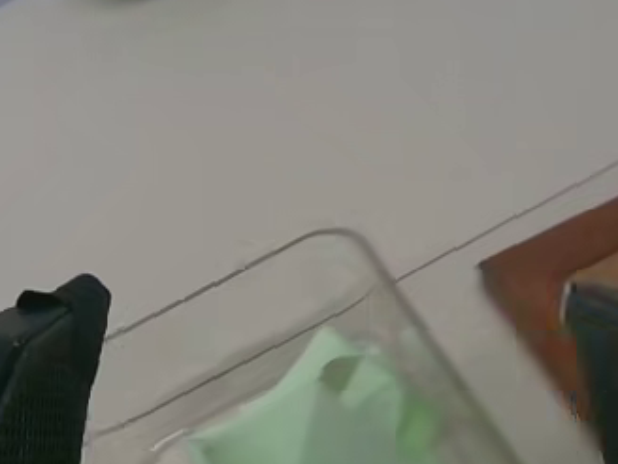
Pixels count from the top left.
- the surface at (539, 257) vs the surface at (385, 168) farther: The surface at (385, 168)
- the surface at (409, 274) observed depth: 26.6 cm
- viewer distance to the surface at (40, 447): 7.5 cm
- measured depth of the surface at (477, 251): 26.4 cm
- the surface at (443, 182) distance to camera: 29.5 cm
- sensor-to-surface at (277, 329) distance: 26.7 cm
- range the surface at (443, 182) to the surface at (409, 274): 4.8 cm
